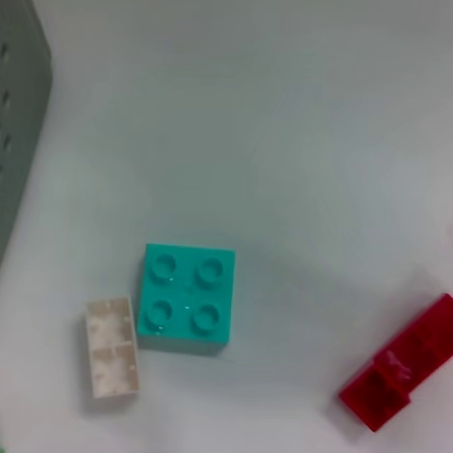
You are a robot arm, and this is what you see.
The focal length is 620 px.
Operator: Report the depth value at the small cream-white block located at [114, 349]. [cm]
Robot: 20.3 centimeters or so.
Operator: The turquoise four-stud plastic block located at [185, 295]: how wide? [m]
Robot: Roughly 0.030 meters.
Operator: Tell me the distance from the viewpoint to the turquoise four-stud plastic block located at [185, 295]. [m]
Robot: Its depth is about 0.208 meters.
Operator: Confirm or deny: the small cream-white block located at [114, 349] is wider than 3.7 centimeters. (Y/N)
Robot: N
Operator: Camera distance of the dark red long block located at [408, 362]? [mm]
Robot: That's 197 millimeters.
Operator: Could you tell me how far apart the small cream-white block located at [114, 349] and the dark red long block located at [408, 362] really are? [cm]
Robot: It's about 9.4 centimeters.
